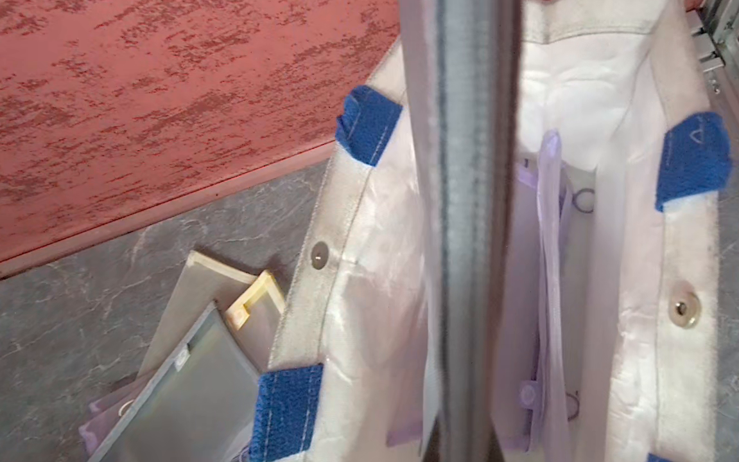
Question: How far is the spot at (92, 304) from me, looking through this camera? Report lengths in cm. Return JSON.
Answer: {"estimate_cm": 62.9}

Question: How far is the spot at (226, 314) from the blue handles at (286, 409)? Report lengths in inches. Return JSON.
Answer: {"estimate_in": 11.4}

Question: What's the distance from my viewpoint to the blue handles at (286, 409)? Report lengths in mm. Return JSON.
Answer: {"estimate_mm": 235}

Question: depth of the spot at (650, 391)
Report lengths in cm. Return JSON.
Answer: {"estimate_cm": 18.5}

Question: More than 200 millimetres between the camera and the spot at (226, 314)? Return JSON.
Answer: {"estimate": true}

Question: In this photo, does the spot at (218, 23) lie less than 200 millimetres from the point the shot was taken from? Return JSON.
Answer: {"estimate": false}

